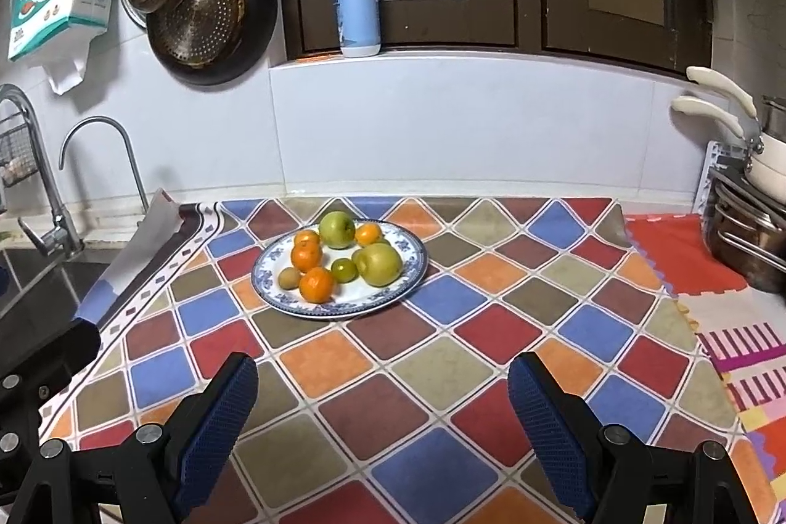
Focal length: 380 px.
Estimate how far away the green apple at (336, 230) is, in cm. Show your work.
Physical size ≈ 5.1 cm
Opposite edges: (336, 211), (336, 248)
Size in the image = 248 − 211 = 37 px
Depth = focal length × physical size ÷ size in the image = 380 × 5.1 ÷ 37 = 52.4 cm
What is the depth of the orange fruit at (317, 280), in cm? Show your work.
Physical size ≈ 4.0 cm
Opposite edges: (311, 302), (322, 267)
Size in the image = √((322 − 311)² + (302 − 267)²) = 37 px
Depth = focal length × physical size ÷ size in the image = 380 × 4.0 ÷ 37 = 41.1 cm
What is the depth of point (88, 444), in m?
0.242
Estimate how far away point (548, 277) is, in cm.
44.0
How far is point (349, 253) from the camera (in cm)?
51.0
